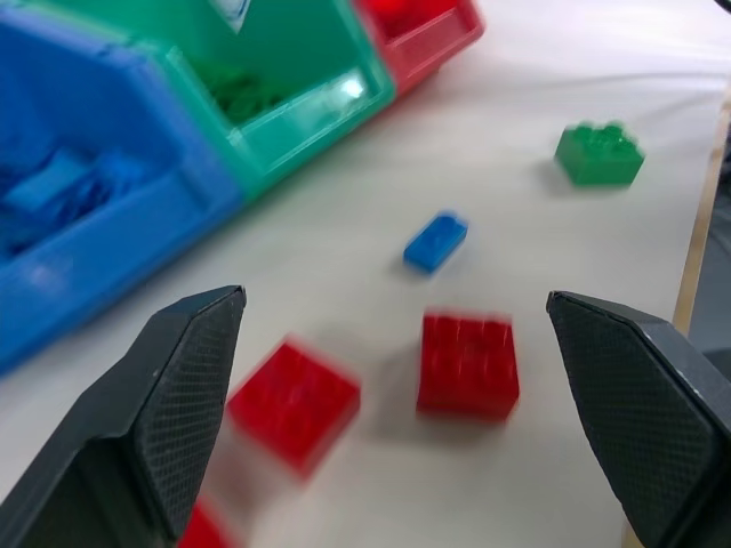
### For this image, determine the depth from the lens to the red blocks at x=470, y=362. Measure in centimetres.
14.7 centimetres.

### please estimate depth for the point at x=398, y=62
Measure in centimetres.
27.0 centimetres.

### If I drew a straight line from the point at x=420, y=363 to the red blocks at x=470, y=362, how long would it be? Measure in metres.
0.016 metres.

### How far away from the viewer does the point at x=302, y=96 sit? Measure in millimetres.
224 millimetres.

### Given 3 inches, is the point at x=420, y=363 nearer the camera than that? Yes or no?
No.

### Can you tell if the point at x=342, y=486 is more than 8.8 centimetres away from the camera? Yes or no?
Yes.

